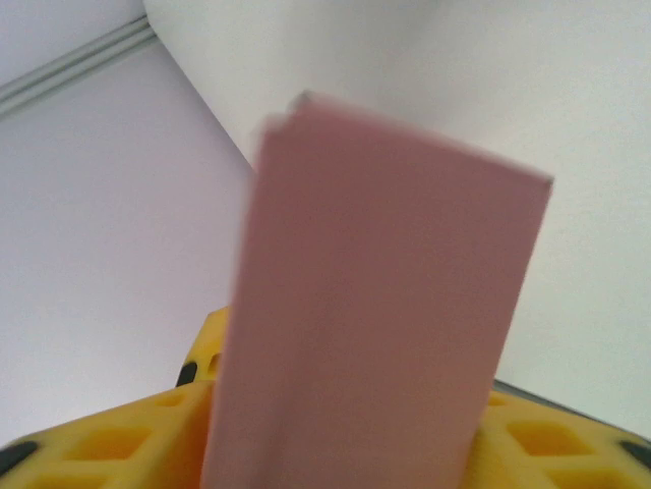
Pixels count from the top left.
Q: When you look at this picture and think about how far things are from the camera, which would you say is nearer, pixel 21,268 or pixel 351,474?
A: pixel 351,474
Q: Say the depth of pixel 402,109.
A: 27.2 cm
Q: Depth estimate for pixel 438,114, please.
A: 24.6 cm
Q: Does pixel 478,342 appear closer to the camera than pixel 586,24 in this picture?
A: yes
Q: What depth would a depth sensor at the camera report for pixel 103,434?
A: 7.0 cm
